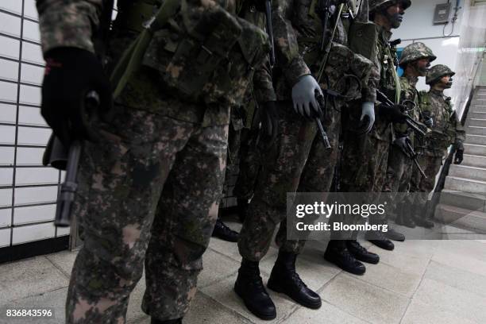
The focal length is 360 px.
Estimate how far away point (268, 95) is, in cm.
154.1
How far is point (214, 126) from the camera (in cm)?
114.9
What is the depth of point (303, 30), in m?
1.798
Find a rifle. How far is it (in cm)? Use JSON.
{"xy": [68, 164], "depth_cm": 81.9}
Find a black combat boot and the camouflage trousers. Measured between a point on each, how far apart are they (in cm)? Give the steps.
Black combat boot: at (254, 291), depth ≈ 173.1 cm
Camouflage trousers: at (145, 213), depth ≈ 101.1 cm
Difference across the image ≈ 59.0 cm
Depth difference = 173.1 - 101.1 = 72.0 cm
Total distance = √(difference across the image² + depth difference²) = √(59.0² + 72.0²) = 93.1 cm
